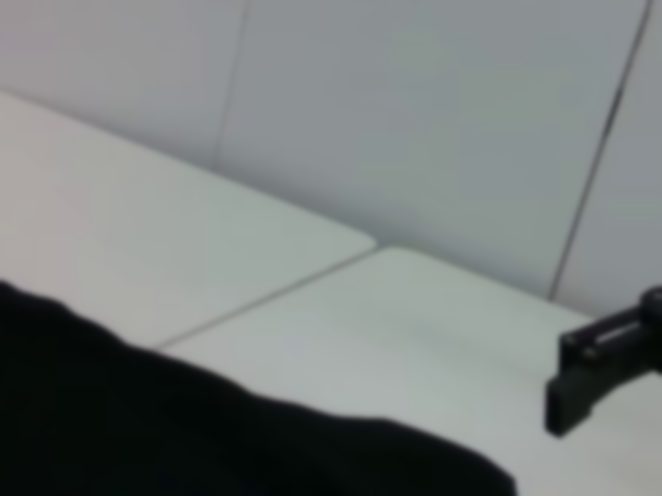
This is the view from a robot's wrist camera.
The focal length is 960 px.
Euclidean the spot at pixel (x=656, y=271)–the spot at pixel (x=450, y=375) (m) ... 0.248
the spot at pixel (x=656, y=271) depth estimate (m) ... 0.799
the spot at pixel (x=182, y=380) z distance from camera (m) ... 0.522
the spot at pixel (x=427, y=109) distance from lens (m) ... 0.851
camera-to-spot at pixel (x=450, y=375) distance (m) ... 0.653
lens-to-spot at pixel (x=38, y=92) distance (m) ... 1.043
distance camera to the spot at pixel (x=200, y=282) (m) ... 0.704
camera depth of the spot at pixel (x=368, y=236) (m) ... 0.893
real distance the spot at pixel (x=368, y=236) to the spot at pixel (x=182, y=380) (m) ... 0.397
